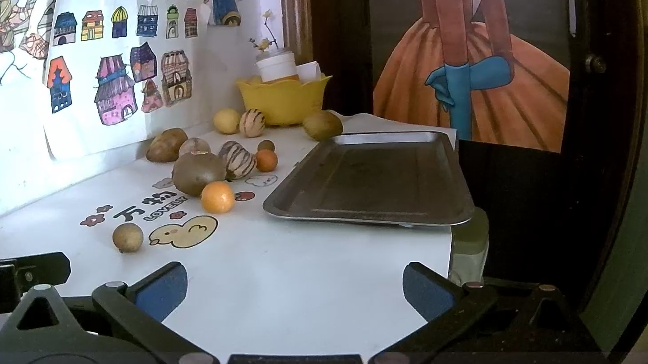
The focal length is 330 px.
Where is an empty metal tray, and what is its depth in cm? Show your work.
Location: (374, 185)
Opposite edges: (283, 180), (464, 178)
Apparent span = √((464 - 283)² + (180 - 178)²) = 181 px
True span ≈ 21.1 cm
Depth = focal length · true span / apparent span = 330 · 21.1 / 181 = 38.5 cm
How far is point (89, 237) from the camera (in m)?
0.30
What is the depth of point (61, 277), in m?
0.15
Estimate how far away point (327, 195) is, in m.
0.37
